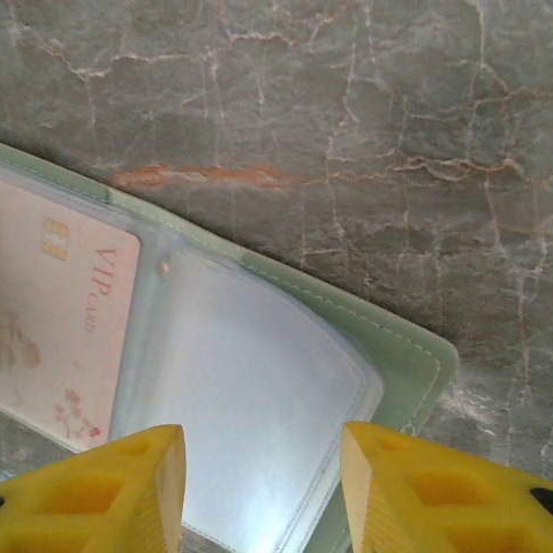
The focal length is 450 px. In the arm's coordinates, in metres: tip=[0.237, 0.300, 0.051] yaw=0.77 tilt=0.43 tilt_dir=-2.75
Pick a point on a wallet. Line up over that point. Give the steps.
Wallet: at (118, 322)
Spot straight below the gripper: (308, 369)
Offset right in the picture: about -0.057 m
Offset up in the picture: about 0.008 m
Picture right, in the arm's axes = (cos(yaw), sin(yaw)) = (cos(0.77), sin(0.77)) = (0.718, 0.696)
Picture up, in the arm's axes = (-sin(yaw), cos(yaw)) = (-0.696, 0.718)
Move = offset right * picture right + offset up * picture up = -0.057 * (0.718, 0.696) + 0.008 * (-0.696, 0.718) = (-0.046, -0.034) m
Goal = tip + move = (0.237, 0.300) + (-0.046, -0.034) = (0.191, 0.266) m
Distance to move = sqrt((-0.046)^2 + (-0.034)^2) = 0.057 m
Lined up to begin with (within 0.02 m)? 0.057 >= 0.02, so no
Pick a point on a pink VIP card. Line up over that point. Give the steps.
Pink VIP card: at (53, 270)
Spot straight below the gripper: (308, 369)
Offset right in the picture: about -0.078 m
Offset up in the picture: about 0.021 m
Picture right, in the arm's axes = (cos(yaw), sin(yaw)) = (cos(0.77), sin(0.77)) = (0.718, 0.696)
Picture up, in the arm's axes = (-sin(yaw), cos(yaw)) = (-0.696, 0.718)
Move = offset right * picture right + offset up * picture up = -0.078 * (0.718, 0.696) + 0.021 * (-0.696, 0.718) = (-0.071, -0.039) m
Goal = tip + move = (0.237, 0.300) + (-0.071, -0.039) = (0.166, 0.261) m
Distance to move = sqrt((-0.071)^2 + (-0.039)^2) = 0.081 m
Lined up to begin with (within 0.02 m)? 0.081 >= 0.02, so no
